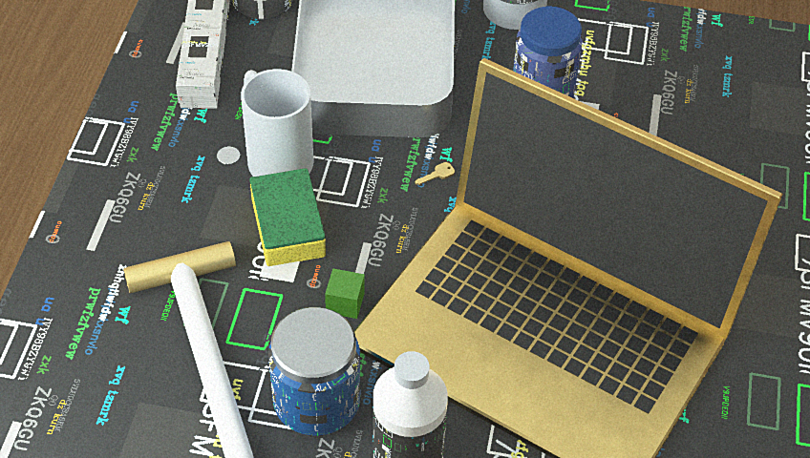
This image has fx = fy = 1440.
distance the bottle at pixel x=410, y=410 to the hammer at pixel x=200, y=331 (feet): 0.9
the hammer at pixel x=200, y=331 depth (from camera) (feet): 4.6
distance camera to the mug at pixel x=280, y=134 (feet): 4.9
